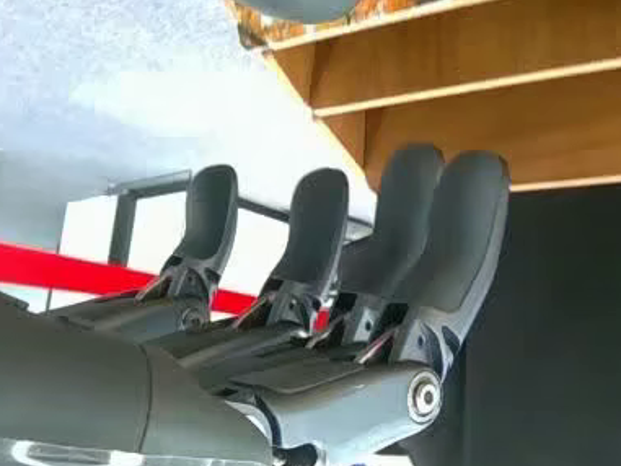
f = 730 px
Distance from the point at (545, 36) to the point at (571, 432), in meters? 0.378
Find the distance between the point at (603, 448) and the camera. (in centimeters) 46.8
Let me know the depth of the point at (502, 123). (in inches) 7.8
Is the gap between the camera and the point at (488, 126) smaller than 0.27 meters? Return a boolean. true
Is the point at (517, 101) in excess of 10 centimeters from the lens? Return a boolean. true
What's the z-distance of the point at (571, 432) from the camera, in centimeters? 47.9
